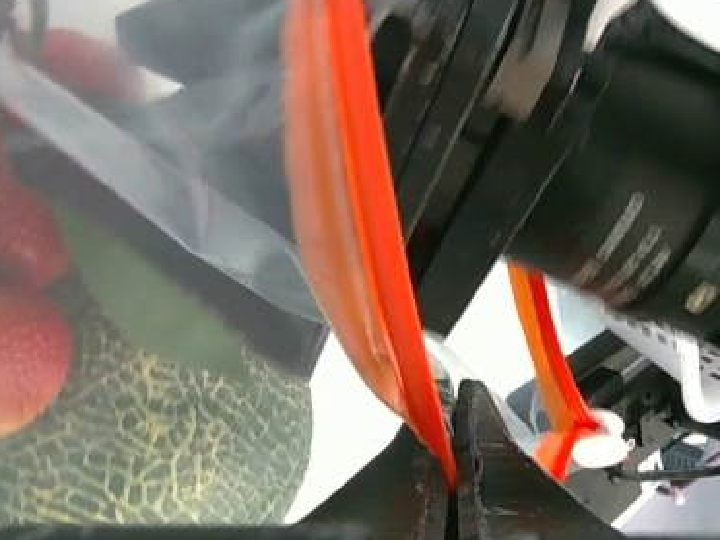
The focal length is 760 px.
Operator: I'd like to know the distance between the spot at pixel (x=554, y=236) and the spot at pixel (x=666, y=311). (Unit: centimeters)
Robot: approximately 3.1 cm
Operator: What's the length of the vector from the spot at pixel (x=412, y=103) to the spot at pixel (x=699, y=527)? (Unit: centimeters)
Robot: approximately 64.6 cm
Operator: The spot at pixel (x=554, y=236) is how far from the camera? (Unit: centimeters)
Robot: approximately 14.6 cm
Operator: If I drew a straight line from the spot at pixel (x=439, y=309) to the spot at pixel (x=639, y=342), how long would it be? (Unit: centimeters)
Robot: approximately 35.6 cm
Operator: hey which is further back, the spot at pixel (x=699, y=527) or the spot at pixel (x=410, y=185)
Robot: the spot at pixel (x=699, y=527)
Operator: Guess how far the spot at pixel (x=439, y=309) is from the lens. (Unit: centimeters)
Robot: approximately 14.8 cm
